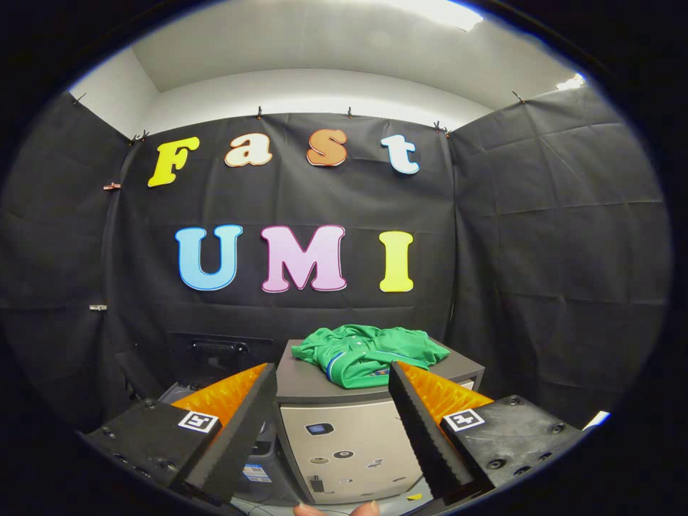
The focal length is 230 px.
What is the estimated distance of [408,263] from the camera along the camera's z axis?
3.319ft

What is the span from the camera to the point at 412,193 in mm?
1053

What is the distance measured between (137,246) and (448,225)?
5.053 ft

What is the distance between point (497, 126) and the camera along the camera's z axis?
74.0 cm

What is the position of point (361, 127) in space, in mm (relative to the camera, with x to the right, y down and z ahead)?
(99, -807, 1077)

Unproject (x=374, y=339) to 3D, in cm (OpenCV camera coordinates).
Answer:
(6.8, 20.4, 48.4)

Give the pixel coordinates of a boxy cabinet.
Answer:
(344, 448)

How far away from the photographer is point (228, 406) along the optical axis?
80 mm

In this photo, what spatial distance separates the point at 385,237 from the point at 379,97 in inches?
42.27

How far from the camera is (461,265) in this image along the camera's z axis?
3.253 ft

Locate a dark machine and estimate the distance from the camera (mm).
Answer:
(221,355), 546 mm

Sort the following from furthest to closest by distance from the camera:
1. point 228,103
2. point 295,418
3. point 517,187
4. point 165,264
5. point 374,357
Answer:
1. point 228,103
2. point 165,264
3. point 517,187
4. point 374,357
5. point 295,418

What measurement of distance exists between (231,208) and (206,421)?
1.043 metres

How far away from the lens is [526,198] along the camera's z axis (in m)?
0.678

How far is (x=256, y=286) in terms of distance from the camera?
91.6 cm

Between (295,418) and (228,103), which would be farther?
(228,103)

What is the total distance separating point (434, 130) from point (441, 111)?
288 millimetres

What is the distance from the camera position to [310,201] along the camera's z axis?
99.8 cm
